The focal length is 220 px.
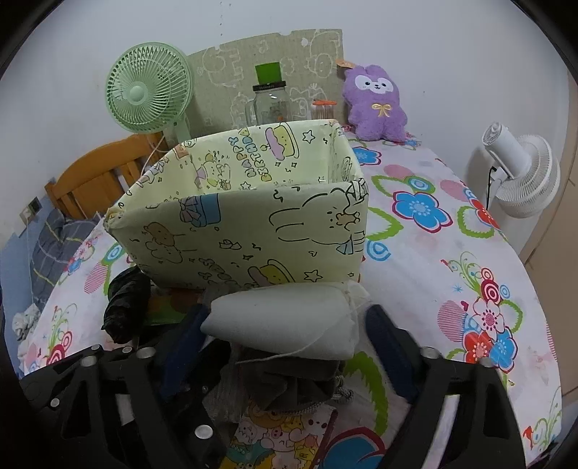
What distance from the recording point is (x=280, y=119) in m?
0.41

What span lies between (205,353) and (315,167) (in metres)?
0.22

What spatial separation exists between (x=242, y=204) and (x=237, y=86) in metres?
0.56

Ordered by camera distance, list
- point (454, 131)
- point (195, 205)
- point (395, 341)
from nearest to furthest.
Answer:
point (395, 341) < point (195, 205) < point (454, 131)

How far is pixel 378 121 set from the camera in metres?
0.39

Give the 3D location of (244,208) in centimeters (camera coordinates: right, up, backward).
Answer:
(-2.4, 2.2, -12.2)

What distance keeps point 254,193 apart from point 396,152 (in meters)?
0.37

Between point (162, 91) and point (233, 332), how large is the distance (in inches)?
17.89

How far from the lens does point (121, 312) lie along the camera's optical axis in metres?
0.12

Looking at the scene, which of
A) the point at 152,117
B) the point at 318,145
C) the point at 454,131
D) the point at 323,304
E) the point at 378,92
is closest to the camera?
the point at 323,304

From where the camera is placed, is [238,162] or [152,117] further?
[152,117]

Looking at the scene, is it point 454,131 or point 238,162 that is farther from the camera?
point 454,131

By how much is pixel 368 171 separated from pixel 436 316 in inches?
9.69

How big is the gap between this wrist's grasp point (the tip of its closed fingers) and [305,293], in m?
0.02

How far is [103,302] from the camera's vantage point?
20.0 centimetres

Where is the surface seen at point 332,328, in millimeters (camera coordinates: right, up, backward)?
(18, -33, -85)

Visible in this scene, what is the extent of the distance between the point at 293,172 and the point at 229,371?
219 mm

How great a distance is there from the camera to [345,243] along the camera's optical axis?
0.14 meters

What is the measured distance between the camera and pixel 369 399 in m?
0.11

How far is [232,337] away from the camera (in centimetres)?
9.2

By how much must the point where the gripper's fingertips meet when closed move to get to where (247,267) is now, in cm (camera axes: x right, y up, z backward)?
(-3.0, 2.2, -3.2)

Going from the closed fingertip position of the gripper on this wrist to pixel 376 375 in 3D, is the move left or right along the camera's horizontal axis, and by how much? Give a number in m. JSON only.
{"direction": "right", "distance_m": 0.060}

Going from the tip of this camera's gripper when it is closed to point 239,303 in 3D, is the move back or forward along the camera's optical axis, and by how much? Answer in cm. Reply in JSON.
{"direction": "back", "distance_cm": 2.9}

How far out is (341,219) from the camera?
123 mm

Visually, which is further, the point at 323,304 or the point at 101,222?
the point at 101,222

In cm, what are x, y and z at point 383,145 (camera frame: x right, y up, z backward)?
(19.8, 21.0, -39.6)

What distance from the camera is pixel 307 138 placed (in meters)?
0.23
